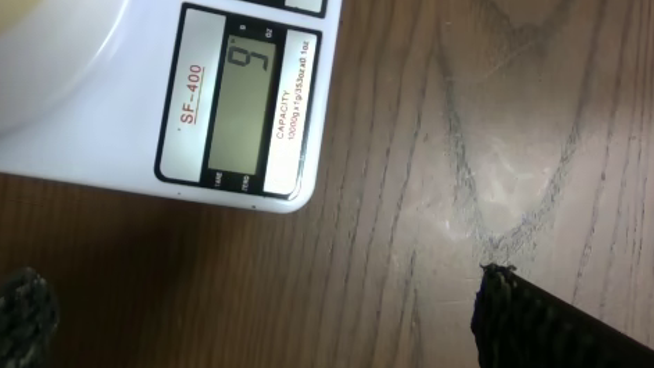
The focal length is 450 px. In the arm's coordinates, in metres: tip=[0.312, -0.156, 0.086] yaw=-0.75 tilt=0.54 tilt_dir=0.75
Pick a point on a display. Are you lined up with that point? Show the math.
Display: pixel (246, 97)
Where the gripper would land: (255, 239)
Error right in the picture: about -0.004 m
Error up in the picture: about 0.056 m
Picture right, in the arm's axes = (cos(yaw), sin(yaw)) = (cos(-0.75), sin(-0.75)) = (0.732, -0.682)
Picture up, in the arm's axes = (-sin(yaw), cos(yaw)) = (0.682, 0.732)
Move = error right * picture right + error up * picture up = -0.004 * (0.732, -0.682) + 0.056 * (0.682, 0.732) = (0.035, 0.044) m
New position = tip + move = (0.312, -0.156) + (0.035, 0.044) = (0.347, -0.112) m
Distance to move = sqrt(0.035^2 + 0.044^2) = 0.056 m
Lined up (within 0.02 m)? 0.056 >= 0.02, so no
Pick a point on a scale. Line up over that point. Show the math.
Scale: pixel (72, 70)
Where the gripper would land: (255, 239)
Error right in the picture: about -0.066 m
Error up in the picture: about 0.062 m
Picture right, in the arm's axes = (cos(yaw), sin(yaw)) = (cos(-0.75), sin(-0.75)) = (0.732, -0.682)
Picture up, in the arm's axes = (-sin(yaw), cos(yaw)) = (0.682, 0.732)
Move = error right * picture right + error up * picture up = -0.066 * (0.732, -0.682) + 0.062 * (0.682, 0.732) = (-0.006, 0.090) m
New position = tip + move = (0.312, -0.156) + (-0.006, 0.090) = (0.306, -0.066) m
Distance to move = sqrt((-0.006)^2 + 0.090^2) = 0.090 m
Lined up to begin with (within 0.02 m)? 0.090 >= 0.02, so no
